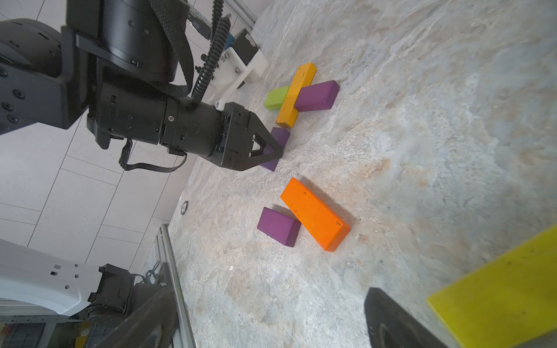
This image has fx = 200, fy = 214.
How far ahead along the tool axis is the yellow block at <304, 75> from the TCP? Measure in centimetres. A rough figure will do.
27

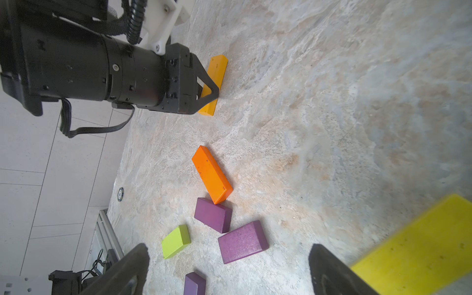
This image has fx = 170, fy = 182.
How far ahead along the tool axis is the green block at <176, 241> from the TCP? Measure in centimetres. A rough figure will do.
12

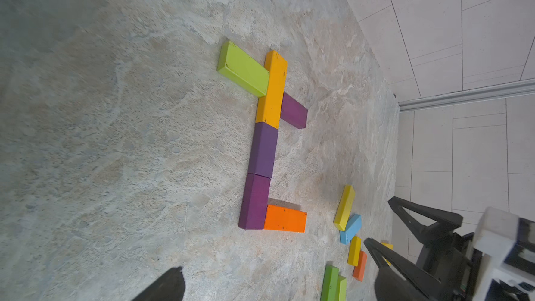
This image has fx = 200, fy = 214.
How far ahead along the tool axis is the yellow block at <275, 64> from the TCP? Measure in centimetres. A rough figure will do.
22

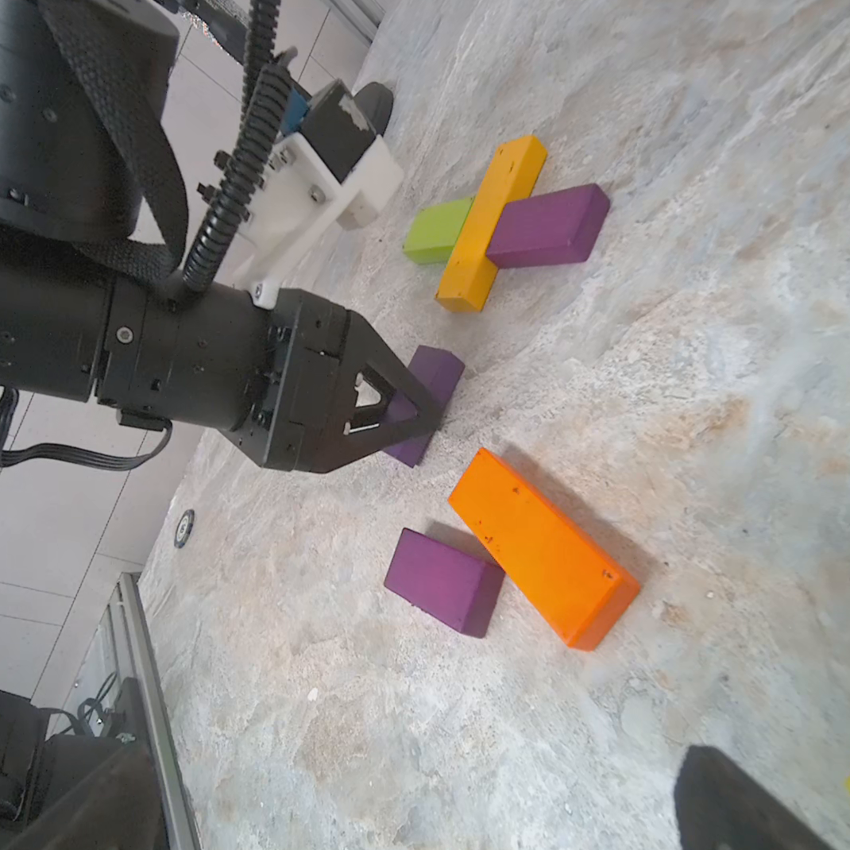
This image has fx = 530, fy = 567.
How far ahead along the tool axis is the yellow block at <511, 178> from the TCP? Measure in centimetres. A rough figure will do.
27

